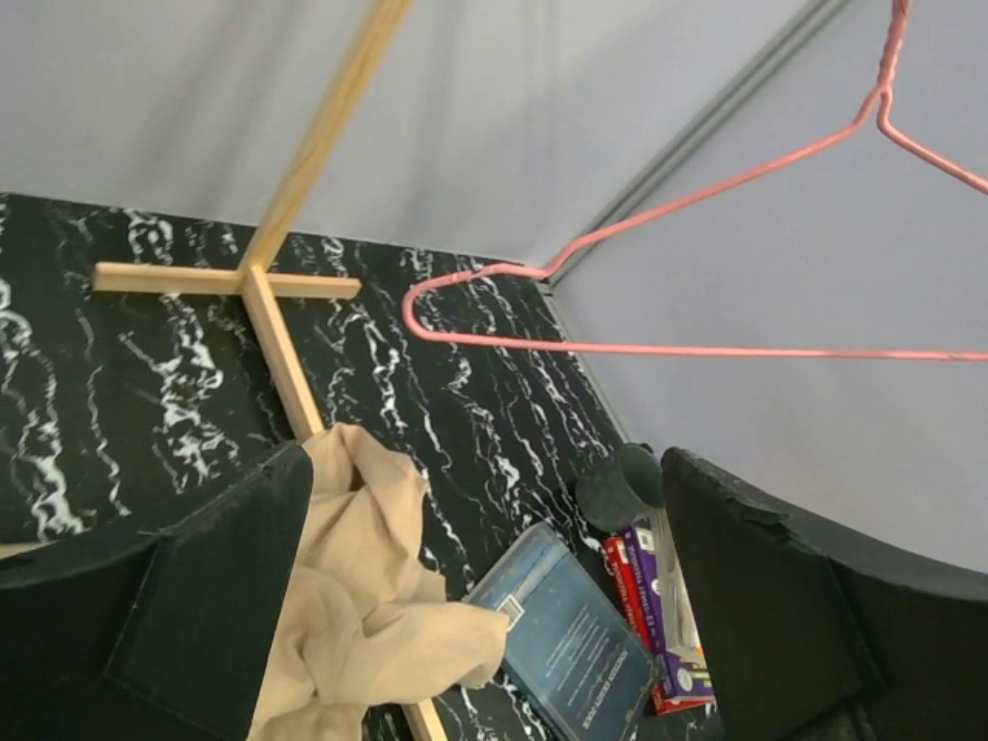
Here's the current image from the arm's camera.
Tell me which way, left or right, the TCP should go for the cloth at column 368, row 633.
=> left
How far into the scene is the cloth at column 368, row 633, counting from the camera? A rough figure will do.
=> 43 cm
